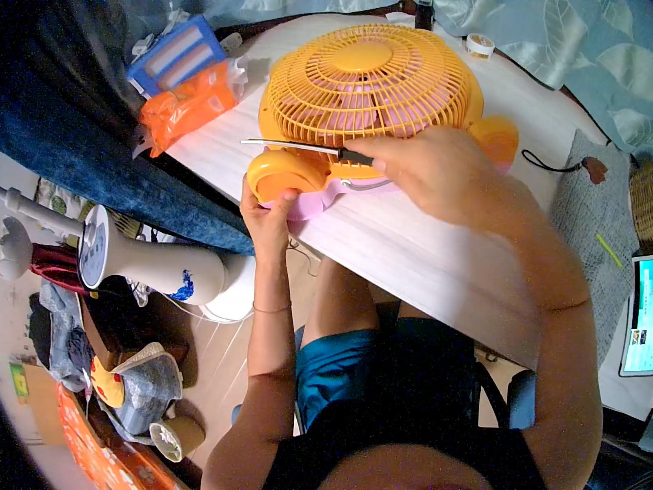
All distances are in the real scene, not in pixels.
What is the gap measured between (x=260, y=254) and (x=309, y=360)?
0.33 metres

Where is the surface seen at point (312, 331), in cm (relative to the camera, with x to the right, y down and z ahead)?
(-3.7, 20.4, 56.8)

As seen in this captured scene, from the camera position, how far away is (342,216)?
1.122 feet

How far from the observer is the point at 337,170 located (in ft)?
0.89

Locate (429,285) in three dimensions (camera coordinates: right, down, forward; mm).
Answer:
(128, 51, 292)

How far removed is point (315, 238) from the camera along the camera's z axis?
1.109 ft

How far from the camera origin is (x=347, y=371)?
47.9 cm

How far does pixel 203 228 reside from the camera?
0.78 meters

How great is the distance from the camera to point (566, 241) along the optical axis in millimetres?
248

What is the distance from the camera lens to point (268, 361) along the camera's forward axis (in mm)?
351

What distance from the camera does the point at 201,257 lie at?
3.222ft

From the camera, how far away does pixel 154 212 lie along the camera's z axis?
1.958ft

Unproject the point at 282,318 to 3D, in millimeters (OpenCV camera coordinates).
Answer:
(-65, 105, 348)
